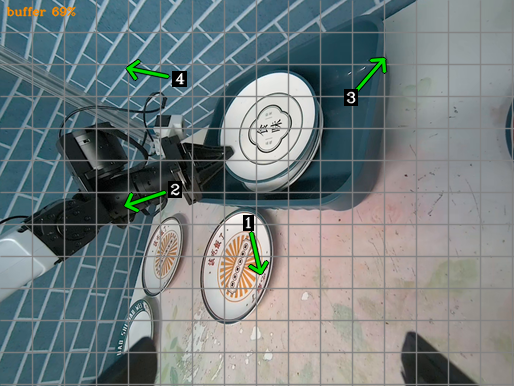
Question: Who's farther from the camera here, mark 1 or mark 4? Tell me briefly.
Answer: Between mark 4 and mark 1, the one that lies farther from the camera is mark 4.

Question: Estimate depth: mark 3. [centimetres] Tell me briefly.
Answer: The camera is separated from mark 3 by 28.7 centimetres.

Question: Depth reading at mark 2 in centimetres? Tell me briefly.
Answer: The camera sees mark 2 at a depth of 37.1 centimetres.

